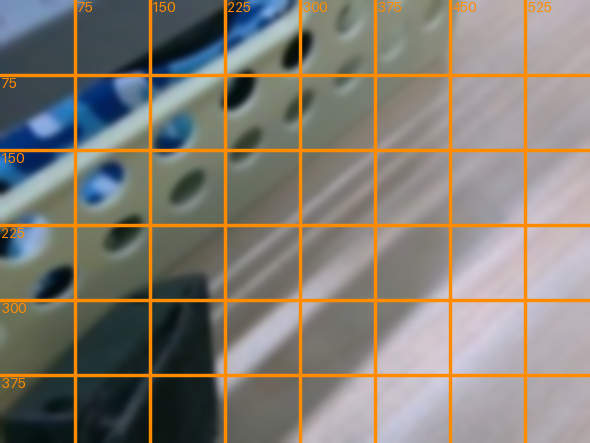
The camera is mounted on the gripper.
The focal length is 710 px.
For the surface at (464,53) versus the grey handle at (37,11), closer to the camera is the grey handle at (37,11).
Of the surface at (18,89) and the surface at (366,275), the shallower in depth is the surface at (18,89).
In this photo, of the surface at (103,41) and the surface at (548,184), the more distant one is the surface at (548,184).
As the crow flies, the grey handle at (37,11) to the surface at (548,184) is 125 mm.
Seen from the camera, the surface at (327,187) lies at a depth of 169 mm.
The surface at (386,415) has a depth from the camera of 136 mm.
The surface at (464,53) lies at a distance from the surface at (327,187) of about 60 mm.
